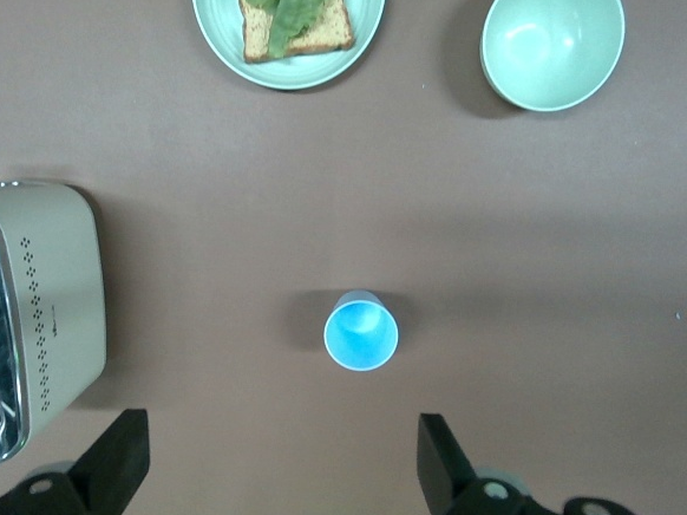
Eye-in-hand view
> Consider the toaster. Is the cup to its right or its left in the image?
Right
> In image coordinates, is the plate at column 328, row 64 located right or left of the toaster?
Right
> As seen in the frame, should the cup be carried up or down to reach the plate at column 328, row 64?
Up
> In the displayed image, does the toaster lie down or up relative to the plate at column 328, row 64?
Down
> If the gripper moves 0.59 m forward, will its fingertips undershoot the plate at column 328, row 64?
No
